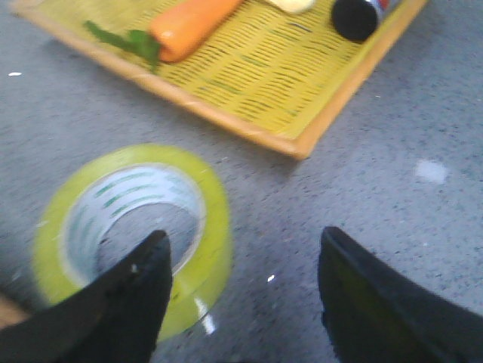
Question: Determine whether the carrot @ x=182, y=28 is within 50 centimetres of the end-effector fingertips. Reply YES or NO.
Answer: YES

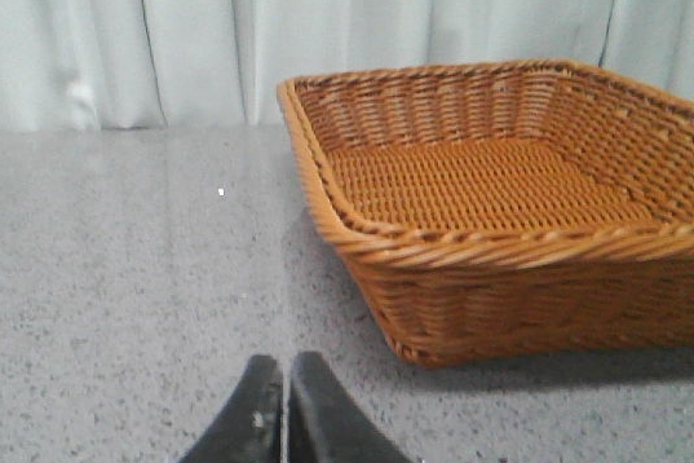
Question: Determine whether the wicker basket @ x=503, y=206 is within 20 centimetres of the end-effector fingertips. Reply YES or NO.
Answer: NO

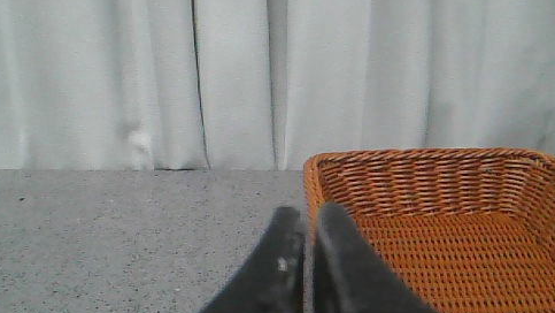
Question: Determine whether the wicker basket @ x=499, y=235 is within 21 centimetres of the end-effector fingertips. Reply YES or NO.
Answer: NO

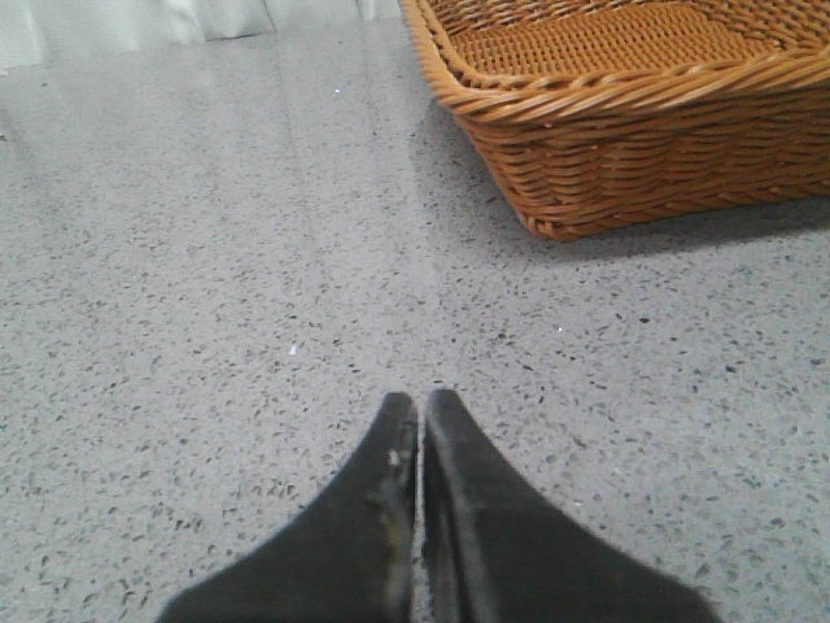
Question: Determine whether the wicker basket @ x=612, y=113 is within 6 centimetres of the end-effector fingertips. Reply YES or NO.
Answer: NO

